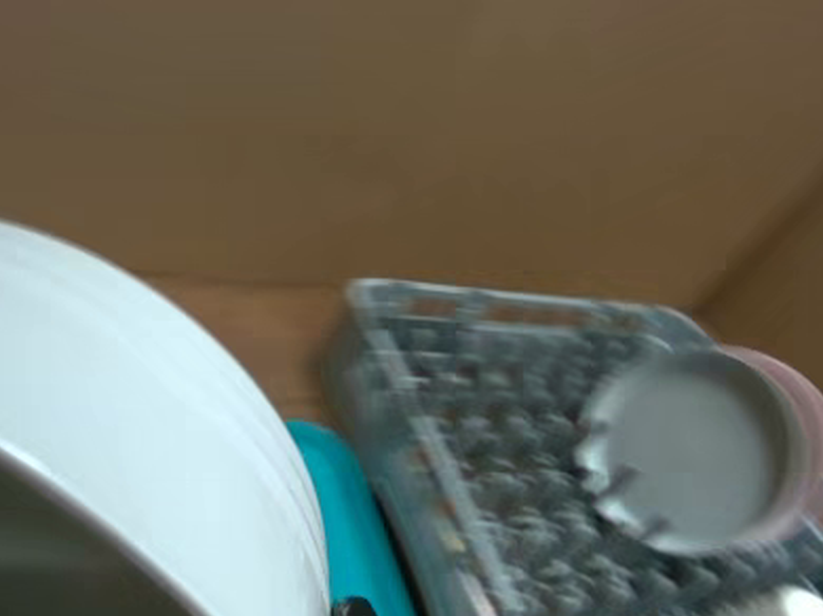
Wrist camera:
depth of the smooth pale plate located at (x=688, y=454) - 620 millimetres
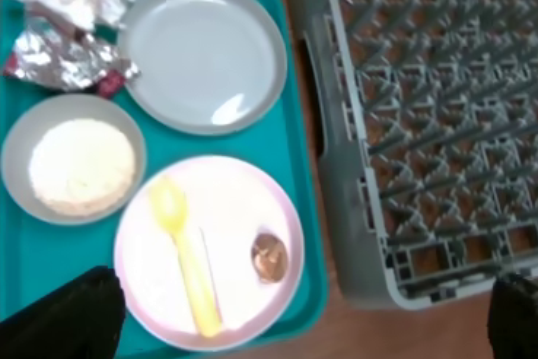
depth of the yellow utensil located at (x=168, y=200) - 476 millimetres
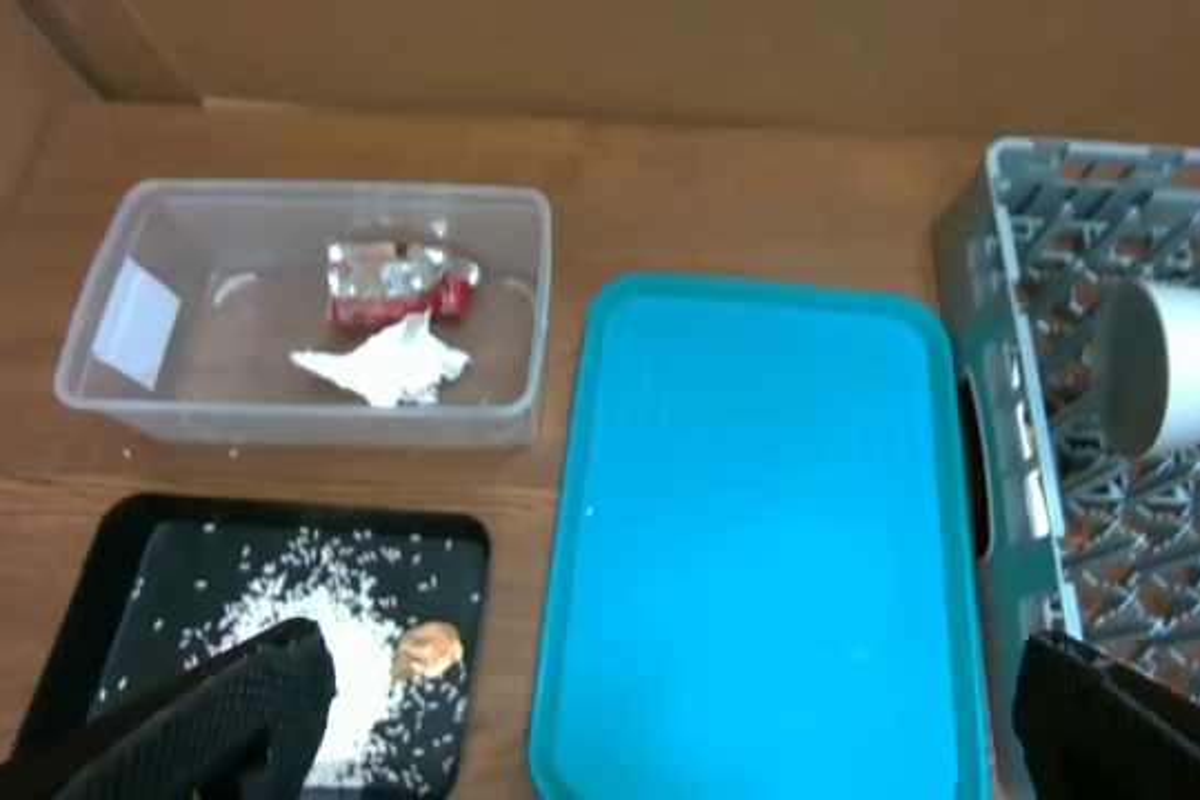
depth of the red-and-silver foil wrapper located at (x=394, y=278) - 562 millimetres
